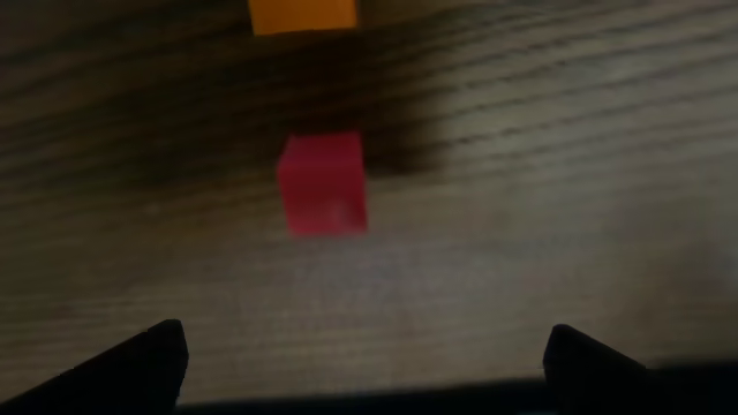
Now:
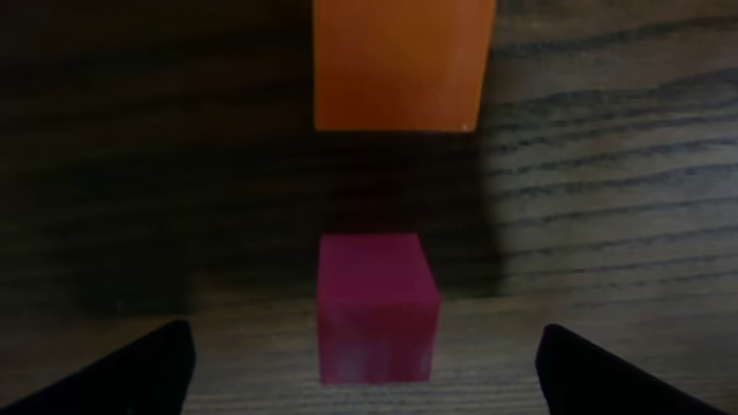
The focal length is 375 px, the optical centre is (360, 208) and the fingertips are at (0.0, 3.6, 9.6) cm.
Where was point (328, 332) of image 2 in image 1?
[288, 192]
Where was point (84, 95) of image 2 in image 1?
[115, 43]
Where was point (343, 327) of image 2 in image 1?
[298, 187]
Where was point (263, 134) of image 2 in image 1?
[240, 60]
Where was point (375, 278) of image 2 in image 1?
[321, 155]
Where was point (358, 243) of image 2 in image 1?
[315, 139]
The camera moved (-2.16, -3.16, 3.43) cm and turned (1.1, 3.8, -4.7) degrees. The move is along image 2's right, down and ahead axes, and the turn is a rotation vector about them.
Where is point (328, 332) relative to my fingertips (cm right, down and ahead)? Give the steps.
In image 1: (288, 192)
Lens distortion: small
Corrected for the turn = (288, 192) rotated by (-1.1, -3.8, 4.7) degrees = (263, 192)
Shift in y = 192 - 332 = -140 px
Pixels from centre = 192 - 208 = -16 px
Depth = (focal length × move down - pixels from centre × move ahead) / shift = (375 × (-3.16) - (-16) × 3.43) / (-140) = (-1185 - (-54.88)) / (-140) = -1130.12 / (-140) = 8.1 cm
Right of the camera = (x - centre x) × depth / focal length = (328 - 360) × 8.1 / 375 = -0.7 cm
Down from the camera = (y - centre y) × depth / focal length = (332 - 208) × 8.1 / 375 = 2.7 cm
Offset = (right, down, depth) - fingertips = (-0.7, 2.7, 8.1) - (0.0, 3.6, 9.6) = (-0.7, -0.9, -1.5) cm
Would the fingertips close on that exact spot? maybe
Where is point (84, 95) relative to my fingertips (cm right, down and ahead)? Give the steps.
In image 1: (115, 43)
Lens distortion: small
Corrected for the turn = (115, 43) rotated by (-1.1, -3.8, 4.7) degrees = (95, 23)
Shift in y = 23 - 95 = -72 px
Pixels from centre = 23 - 208 = -185 px
Depth = (focal length × move down - pixels from centre × move ahead) / shift = (375 × (-3.16) - (-185) × 3.43) / (-72) = (-1185 - (-634.55)) / (-72) = -550.45 / (-72) = 7.6 cm
Right of the camera = (x - centre x) × depth / focal length = (84 - 360) × 7.6 / 375 = -5.6 cm
Down from the camera = (y - centre y) × depth / focal length = (95 - 208) × 7.6 / 375 = -2.3 cm
Offset = (right, down, depth) - fingertips = (-5.6, -2.3, 7.6) - (0.0, 3.6, 9.6) = (-5.6, -5.9, -2.0) cm
Would the fingertips close on that exact spot? no
